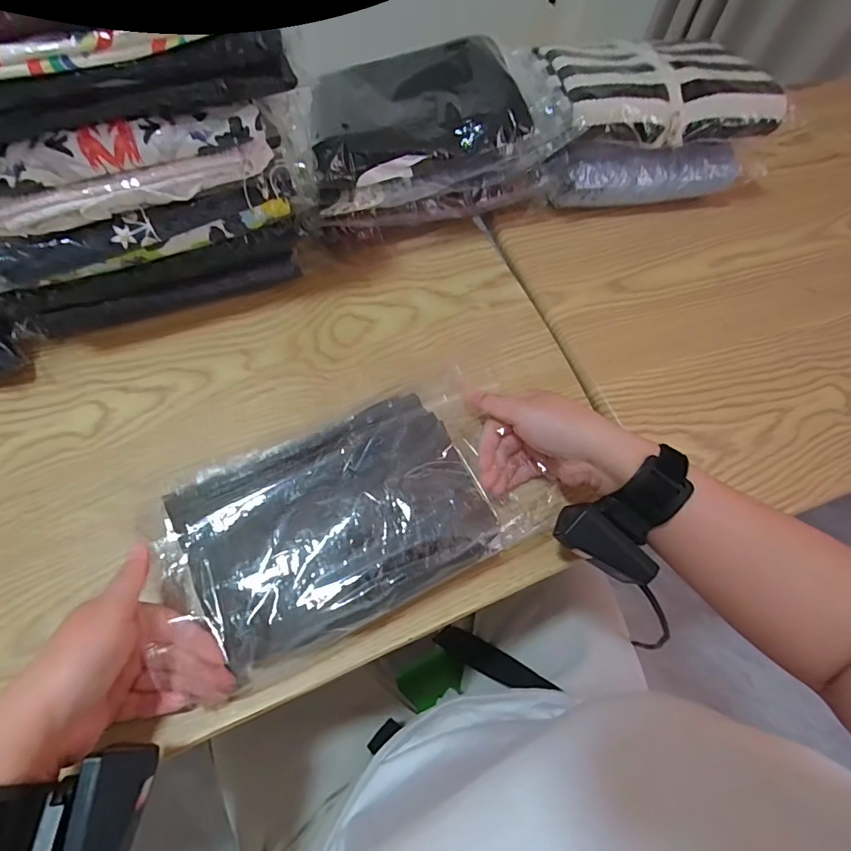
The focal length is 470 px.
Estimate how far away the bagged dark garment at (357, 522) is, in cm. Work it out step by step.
Edges: (161, 603), (480, 426)
True size ≈ 27.9 cm
Size in the image = √((480 - 161)² + (603 - 426)²) = 365 px
Depth = focal length · true size / size in the image = 470 · 27.9 / 365 = 35.9 cm
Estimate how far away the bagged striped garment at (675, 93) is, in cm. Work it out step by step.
Edges: (563, 93), (786, 93)
True size ≈ 24.6 cm
Size in the image = 786 - 563 = 223 px
Depth = focal length · true size / size in the image = 470 · 24.6 / 223 = 51.8 cm
